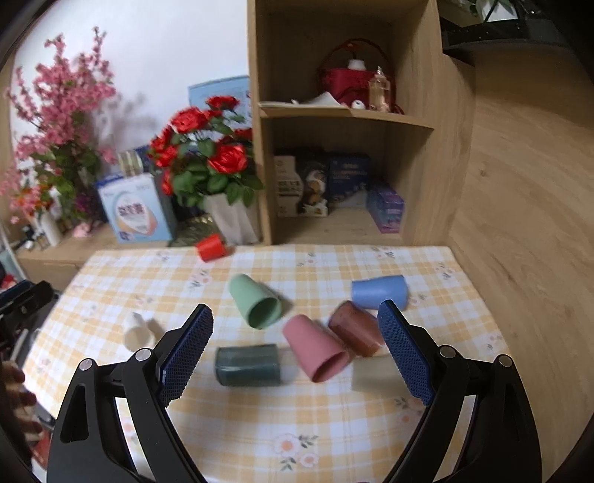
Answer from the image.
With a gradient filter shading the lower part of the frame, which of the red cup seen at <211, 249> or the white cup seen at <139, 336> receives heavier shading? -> The white cup
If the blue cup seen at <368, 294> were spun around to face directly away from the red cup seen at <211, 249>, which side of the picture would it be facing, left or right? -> Right
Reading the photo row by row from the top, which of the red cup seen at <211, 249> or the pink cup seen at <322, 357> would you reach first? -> The red cup
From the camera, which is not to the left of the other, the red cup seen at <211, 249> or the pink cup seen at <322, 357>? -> The pink cup
